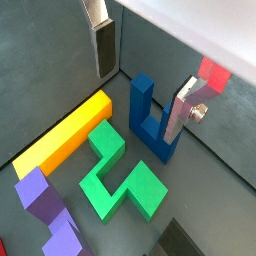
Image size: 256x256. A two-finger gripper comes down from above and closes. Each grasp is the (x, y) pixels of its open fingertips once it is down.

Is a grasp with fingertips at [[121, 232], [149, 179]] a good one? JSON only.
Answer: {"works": false, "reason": "finger_hits_object"}

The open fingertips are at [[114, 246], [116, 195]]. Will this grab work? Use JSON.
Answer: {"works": false, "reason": "finger_hits_object"}

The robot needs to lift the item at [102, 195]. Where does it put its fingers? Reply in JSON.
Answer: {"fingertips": [[87, 213], [109, 186]]}

